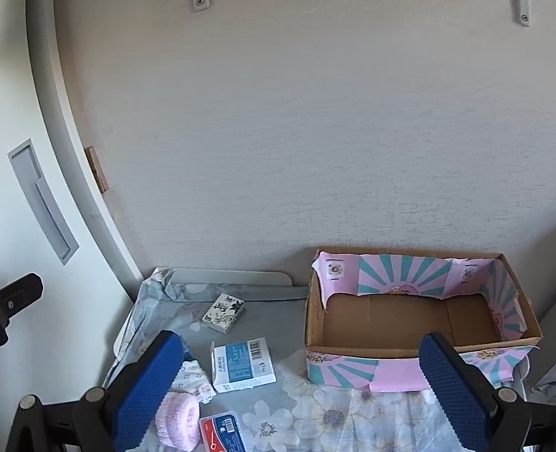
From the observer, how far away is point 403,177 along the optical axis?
35.3 cm

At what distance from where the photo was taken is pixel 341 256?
16.21 inches

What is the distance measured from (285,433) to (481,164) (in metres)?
0.436

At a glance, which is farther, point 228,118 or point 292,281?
point 292,281

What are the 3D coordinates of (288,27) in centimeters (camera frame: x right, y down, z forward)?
(0.8, -23.8, 27.4)

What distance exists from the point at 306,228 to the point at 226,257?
0.155 m

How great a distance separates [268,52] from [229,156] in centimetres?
15.4

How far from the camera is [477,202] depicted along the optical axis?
1.083 ft

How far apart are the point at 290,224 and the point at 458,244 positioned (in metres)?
0.274

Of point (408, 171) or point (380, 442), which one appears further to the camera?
point (408, 171)

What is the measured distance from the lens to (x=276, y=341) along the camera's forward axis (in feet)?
1.290

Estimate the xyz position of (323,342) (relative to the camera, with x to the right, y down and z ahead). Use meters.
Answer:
(0.065, 0.167, 0.375)

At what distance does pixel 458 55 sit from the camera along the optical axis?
9.12 inches

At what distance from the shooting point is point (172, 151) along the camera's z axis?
1.257 ft

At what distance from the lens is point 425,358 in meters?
0.092

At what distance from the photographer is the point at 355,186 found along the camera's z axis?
1.249 feet

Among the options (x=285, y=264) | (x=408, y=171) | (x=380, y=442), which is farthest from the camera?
(x=285, y=264)

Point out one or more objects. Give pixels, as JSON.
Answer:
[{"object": "cardboard box", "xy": [414, 349]}]
